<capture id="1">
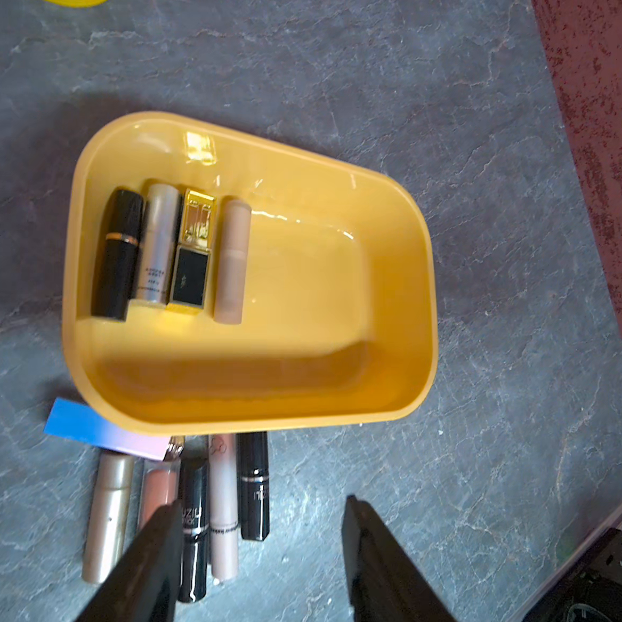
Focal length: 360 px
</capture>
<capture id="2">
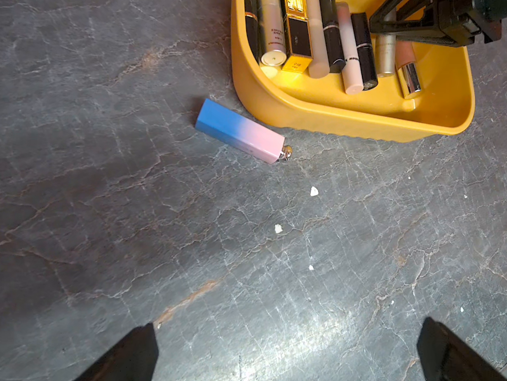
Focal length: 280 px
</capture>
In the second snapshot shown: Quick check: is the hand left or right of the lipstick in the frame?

left

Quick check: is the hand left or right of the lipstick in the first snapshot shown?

right

